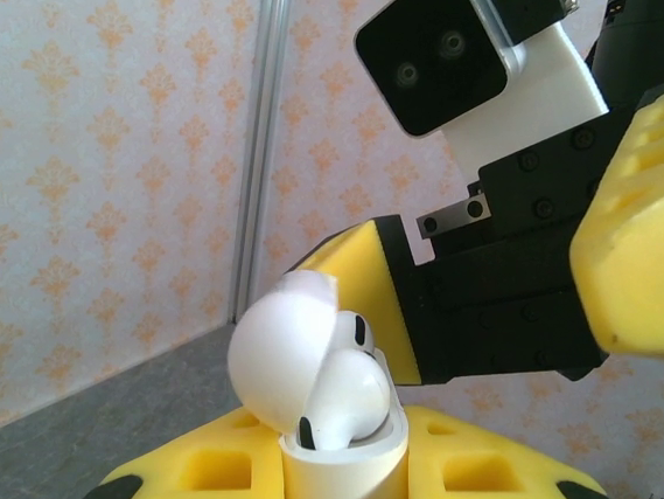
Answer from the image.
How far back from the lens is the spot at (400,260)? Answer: 16cm
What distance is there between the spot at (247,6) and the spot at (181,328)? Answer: 54cm
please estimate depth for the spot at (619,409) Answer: 61cm
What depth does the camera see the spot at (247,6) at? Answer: 72cm
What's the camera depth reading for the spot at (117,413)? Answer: 59cm
